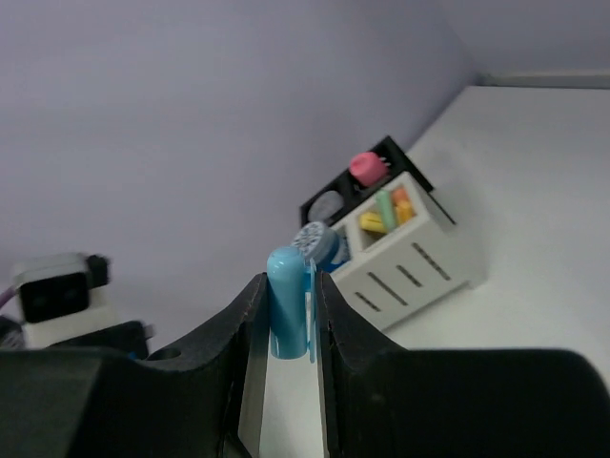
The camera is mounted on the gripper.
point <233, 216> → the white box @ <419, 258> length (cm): 40
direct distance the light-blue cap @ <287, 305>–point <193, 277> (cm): 67
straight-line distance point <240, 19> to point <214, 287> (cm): 49
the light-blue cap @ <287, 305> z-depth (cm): 11
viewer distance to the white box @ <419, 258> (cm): 43
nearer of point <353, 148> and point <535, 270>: point <535, 270>
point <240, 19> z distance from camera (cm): 60
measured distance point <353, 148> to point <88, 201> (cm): 49
